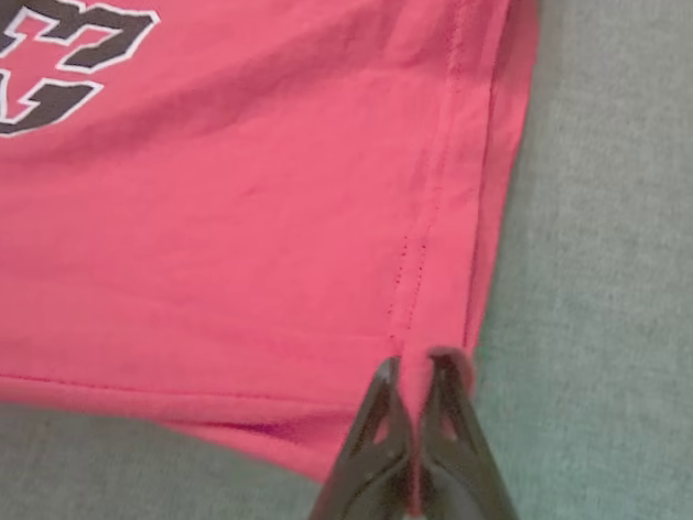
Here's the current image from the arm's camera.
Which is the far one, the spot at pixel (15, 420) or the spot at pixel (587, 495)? The spot at pixel (15, 420).
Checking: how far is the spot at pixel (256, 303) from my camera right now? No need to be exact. 17 centimetres.
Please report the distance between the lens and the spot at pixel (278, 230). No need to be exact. 18 centimetres.
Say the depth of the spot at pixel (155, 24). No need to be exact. 24 centimetres.
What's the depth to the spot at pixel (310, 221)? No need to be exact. 18 centimetres.
